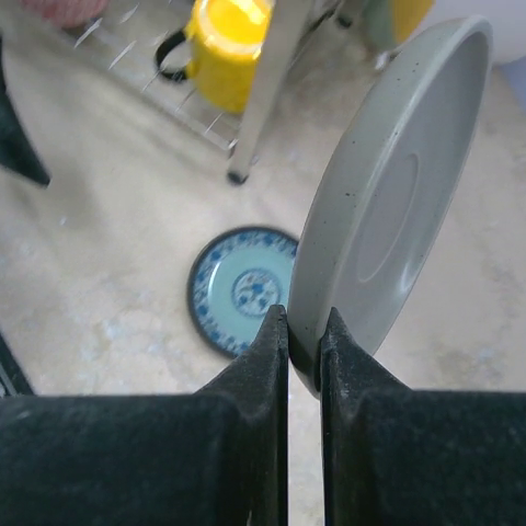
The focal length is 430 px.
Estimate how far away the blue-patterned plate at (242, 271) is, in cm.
46.6
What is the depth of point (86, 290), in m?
0.437
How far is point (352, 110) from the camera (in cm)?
54.6
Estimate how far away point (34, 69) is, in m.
0.455
